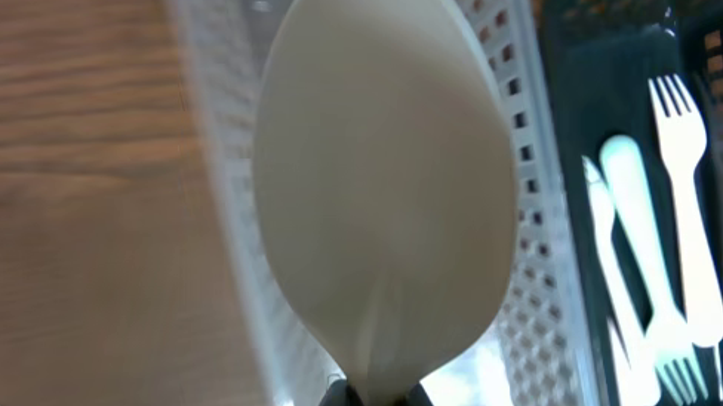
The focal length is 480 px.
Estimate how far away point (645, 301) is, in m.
0.279
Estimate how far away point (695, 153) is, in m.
0.263
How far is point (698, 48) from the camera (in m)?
0.248
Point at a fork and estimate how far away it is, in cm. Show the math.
Location: (622, 163)
Edges: (612, 136), (687, 403)
Size in the image = √((687 − 612)² + (403 − 136)²) = 277 px
True size ≈ 16.7 cm
Distance = focal length × true size / size in the image = 480 × 16.7 / 277 = 28.9 cm
